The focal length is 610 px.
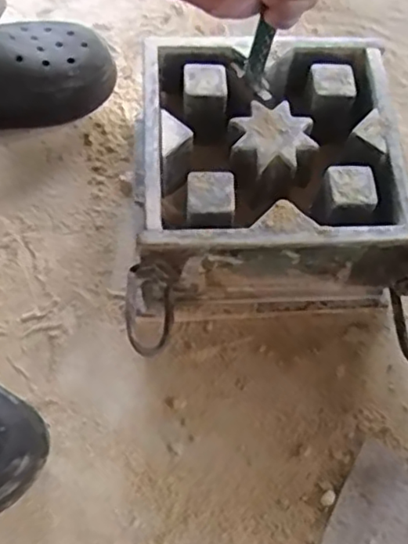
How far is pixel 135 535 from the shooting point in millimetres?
510

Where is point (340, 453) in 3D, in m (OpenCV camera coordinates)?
(0.123, 0.164, 0.542)

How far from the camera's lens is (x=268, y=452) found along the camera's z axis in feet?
1.782

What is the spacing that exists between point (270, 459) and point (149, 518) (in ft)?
0.384

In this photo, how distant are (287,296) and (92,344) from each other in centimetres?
19.3

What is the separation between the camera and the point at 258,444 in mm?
546

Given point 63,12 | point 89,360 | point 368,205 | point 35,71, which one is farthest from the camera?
point 63,12

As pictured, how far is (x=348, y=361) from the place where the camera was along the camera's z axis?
0.583m

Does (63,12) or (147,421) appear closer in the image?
(147,421)

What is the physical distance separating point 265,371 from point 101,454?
16.9 cm

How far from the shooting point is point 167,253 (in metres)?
0.514

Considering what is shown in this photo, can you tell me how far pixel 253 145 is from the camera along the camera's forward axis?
1.753 ft

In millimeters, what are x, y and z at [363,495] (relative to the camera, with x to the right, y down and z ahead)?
(139, 195, 522)

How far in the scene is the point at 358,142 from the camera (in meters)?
0.549

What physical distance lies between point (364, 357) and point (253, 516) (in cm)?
18.5

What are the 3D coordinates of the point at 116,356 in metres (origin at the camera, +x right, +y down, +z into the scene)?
(-0.083, 0.081, 0.575)

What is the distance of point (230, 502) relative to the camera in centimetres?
52.2

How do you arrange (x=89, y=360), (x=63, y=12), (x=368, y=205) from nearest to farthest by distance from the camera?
(x=368, y=205), (x=89, y=360), (x=63, y=12)

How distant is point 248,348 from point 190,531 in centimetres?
17.4

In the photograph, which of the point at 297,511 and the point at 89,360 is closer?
the point at 297,511

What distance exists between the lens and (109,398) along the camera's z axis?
21.92 inches

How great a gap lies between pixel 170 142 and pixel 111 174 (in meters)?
0.149

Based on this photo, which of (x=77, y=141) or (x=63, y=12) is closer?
(x=77, y=141)
